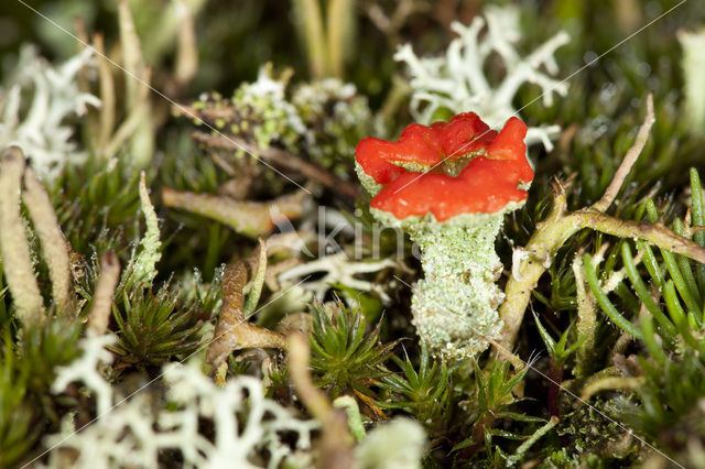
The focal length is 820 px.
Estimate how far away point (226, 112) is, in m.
0.046
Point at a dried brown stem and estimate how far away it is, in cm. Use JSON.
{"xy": [574, 224], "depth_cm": 3.7}
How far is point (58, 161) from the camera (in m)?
0.047
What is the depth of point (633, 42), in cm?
5.7
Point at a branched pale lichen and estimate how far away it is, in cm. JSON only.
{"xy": [472, 79], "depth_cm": 4.9}
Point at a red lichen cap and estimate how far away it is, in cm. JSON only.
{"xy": [452, 167], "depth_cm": 3.7}
